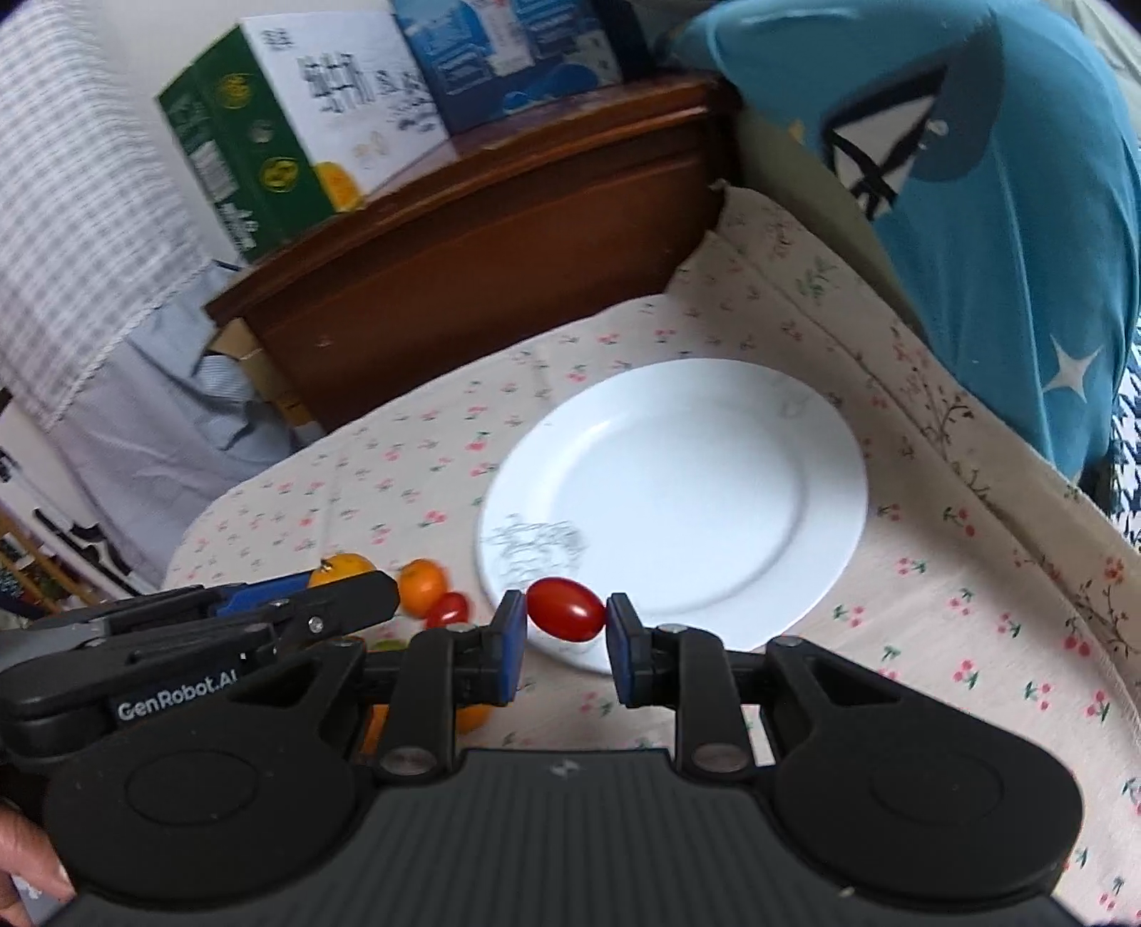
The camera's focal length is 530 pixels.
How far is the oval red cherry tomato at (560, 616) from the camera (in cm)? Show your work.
Real size ≈ 1.7 cm
Endpoints: (550, 635), (579, 584)
Size in pixels = √((579 - 550)² + (635 - 584)²) = 59 px
Distance from the camera = focal length · real size / size in pixels = 530 · 1.7 / 59 = 15.3 cm
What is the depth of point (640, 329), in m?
0.388
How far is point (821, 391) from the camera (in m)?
0.273
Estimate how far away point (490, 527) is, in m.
0.291
